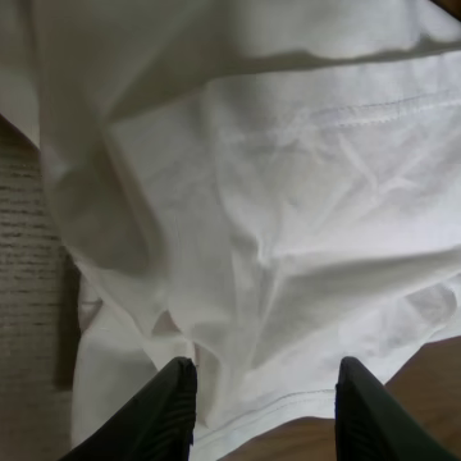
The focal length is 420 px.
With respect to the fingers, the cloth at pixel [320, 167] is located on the right.
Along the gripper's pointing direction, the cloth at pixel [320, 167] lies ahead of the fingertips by 0.085 metres.
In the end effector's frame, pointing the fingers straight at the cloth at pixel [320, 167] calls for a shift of 0.024 metres right and 0.024 metres up.
